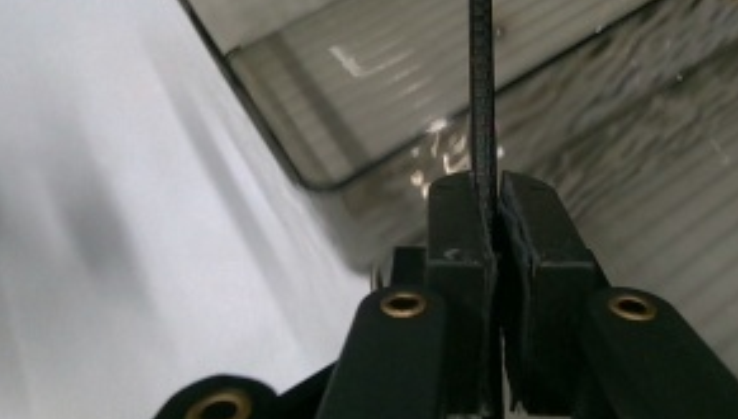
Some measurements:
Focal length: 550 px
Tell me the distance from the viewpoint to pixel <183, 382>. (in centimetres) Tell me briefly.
Relative to the camera, pixel <183, 382> sits at a depth of 22.5 centimetres.
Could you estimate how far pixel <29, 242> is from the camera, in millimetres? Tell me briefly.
From where the picture was taken, pixel <29, 242> is about 266 millimetres away.
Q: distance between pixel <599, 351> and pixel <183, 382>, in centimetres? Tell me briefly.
The distance of pixel <599, 351> from pixel <183, 382> is about 19.5 centimetres.
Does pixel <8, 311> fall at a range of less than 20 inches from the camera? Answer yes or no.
Yes
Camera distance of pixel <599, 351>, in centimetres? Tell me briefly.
The range from the camera to pixel <599, 351> is 6.2 centimetres.
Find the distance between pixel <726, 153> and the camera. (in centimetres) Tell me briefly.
The depth of pixel <726, 153> is 22.7 centimetres.
